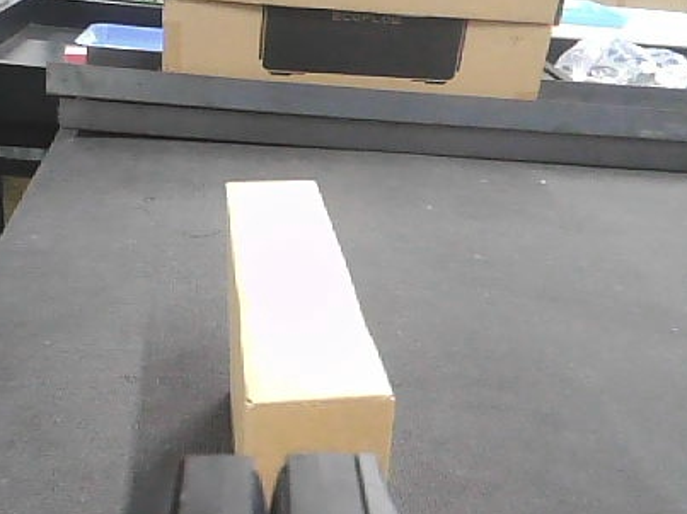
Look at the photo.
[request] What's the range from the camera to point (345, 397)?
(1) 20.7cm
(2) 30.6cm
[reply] 2
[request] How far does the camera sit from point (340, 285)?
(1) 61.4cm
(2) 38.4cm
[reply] 2
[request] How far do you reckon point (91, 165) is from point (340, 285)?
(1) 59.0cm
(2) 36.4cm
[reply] 1
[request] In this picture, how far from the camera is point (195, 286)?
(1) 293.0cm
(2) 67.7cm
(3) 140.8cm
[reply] 2
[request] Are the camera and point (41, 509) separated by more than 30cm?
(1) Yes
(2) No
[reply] 1
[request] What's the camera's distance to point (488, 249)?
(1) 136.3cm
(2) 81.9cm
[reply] 2
